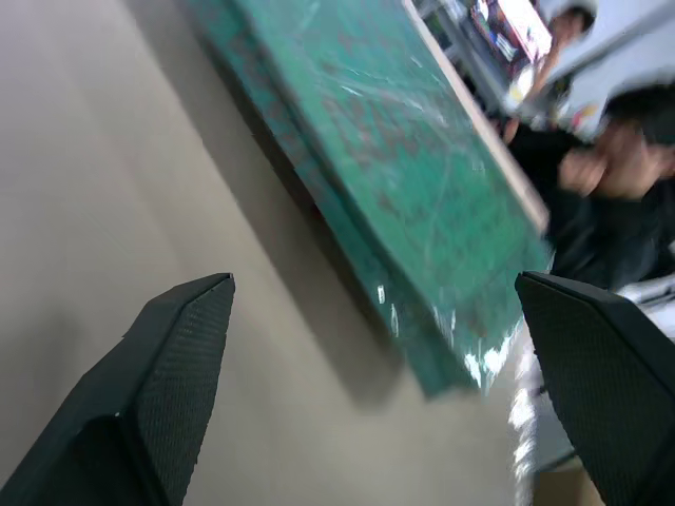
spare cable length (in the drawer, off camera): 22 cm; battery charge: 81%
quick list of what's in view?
gripper fingers, green plastic-wrapped object, pale surface, people
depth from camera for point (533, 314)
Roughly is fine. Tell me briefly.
4in from the camera.
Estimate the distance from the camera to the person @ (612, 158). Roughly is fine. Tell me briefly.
Looks like 35in.
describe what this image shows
A blurry wrist-cam view of two dark gripper fingers over a pale surface, with a flat green object in shiny clear plastic and people in the background.
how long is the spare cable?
22 cm
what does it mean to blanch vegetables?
boil briefly, then chill in ice water
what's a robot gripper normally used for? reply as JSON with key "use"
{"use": "grasping and holding objects"}
